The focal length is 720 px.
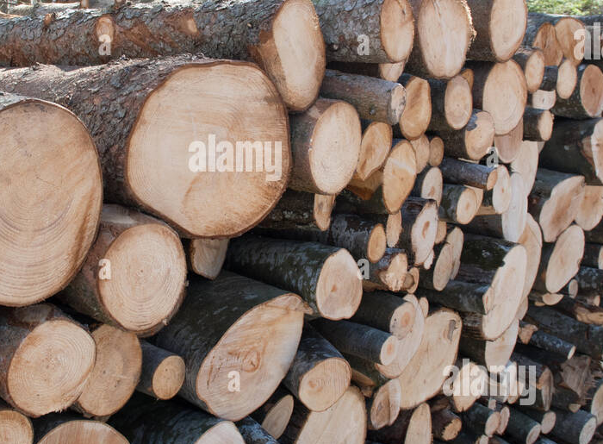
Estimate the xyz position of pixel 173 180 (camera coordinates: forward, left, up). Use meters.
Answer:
(2.22, 0.40, 0.13)

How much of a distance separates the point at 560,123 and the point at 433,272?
1.47 metres

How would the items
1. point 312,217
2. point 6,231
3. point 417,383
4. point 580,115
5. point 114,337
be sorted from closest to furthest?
point 6,231
point 114,337
point 312,217
point 417,383
point 580,115

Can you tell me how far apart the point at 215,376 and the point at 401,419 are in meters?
1.36

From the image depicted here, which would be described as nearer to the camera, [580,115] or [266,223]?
[266,223]

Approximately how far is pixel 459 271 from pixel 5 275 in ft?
7.54

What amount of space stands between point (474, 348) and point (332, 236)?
1.23 metres

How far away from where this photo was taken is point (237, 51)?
264cm

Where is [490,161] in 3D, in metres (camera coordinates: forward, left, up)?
(3.58, -0.91, 0.30)

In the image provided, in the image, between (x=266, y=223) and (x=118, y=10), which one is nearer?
(x=266, y=223)

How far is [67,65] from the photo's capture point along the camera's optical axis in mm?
3738

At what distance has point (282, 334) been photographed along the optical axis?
2.58m

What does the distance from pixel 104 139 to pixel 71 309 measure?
0.54 metres

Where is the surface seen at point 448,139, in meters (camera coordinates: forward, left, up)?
(3.35, -0.67, 0.38)

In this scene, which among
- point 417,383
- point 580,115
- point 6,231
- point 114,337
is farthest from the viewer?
point 580,115

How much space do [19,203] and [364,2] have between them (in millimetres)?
1598

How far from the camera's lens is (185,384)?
236cm

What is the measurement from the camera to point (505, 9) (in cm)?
330

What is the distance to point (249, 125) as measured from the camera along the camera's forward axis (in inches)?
92.8

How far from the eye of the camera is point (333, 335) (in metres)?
2.96

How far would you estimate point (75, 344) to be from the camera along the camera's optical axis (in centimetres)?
197

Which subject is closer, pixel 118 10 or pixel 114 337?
pixel 114 337

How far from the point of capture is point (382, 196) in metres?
2.91
